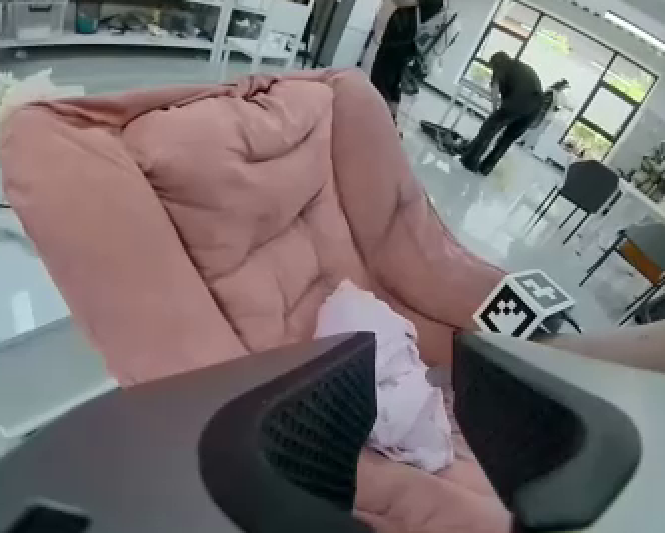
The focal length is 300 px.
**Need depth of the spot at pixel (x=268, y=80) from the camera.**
0.434 m

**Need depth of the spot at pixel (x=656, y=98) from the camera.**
2.657 m

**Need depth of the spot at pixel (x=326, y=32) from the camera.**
2.422 m

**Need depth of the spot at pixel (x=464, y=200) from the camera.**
2.461 m

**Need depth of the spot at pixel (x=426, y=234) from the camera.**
0.671 m

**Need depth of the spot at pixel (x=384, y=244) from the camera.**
0.694 m

